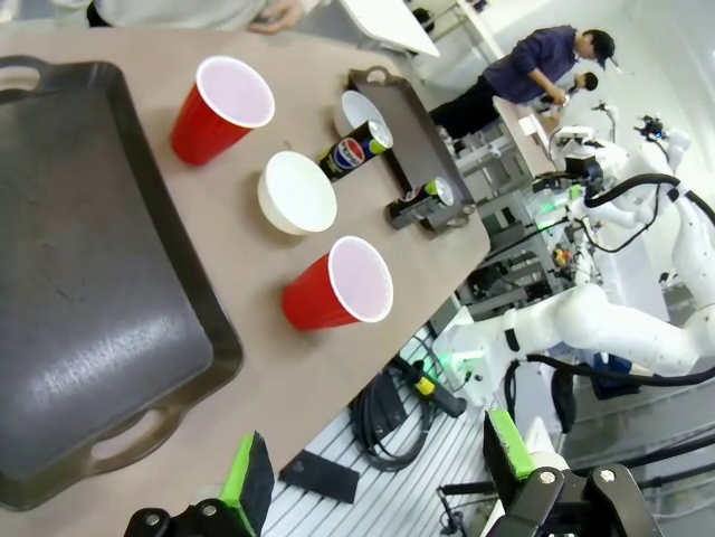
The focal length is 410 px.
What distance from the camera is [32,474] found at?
0.732ft

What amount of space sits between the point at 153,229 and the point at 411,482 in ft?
2.535

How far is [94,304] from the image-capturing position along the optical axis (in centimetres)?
31.6

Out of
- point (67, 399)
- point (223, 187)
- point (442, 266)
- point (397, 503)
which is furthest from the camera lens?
point (442, 266)

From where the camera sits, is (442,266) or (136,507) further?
(442,266)

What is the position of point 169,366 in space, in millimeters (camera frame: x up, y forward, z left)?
(-87, 363, 176)

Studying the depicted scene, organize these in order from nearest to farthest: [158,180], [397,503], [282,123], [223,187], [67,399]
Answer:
[67,399] < [158,180] < [223,187] < [282,123] < [397,503]

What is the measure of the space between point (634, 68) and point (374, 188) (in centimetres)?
455.4

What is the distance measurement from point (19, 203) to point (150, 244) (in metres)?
0.147

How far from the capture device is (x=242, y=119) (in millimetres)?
425

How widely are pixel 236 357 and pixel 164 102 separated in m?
0.332

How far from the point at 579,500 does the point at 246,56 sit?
72.7 centimetres

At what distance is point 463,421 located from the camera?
108.6cm

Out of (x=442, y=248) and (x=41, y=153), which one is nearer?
(x=41, y=153)

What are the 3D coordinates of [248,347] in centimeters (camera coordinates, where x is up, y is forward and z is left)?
(-8.1, 45.3, 11.6)

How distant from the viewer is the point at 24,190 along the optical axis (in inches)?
11.00

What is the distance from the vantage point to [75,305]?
0.301 meters

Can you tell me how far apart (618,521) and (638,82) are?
5097 millimetres

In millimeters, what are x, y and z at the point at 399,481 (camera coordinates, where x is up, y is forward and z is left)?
(-453, 819, -111)

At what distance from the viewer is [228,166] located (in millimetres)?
511

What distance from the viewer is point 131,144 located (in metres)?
0.390

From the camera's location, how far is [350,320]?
1.514ft

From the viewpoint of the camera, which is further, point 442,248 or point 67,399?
point 442,248
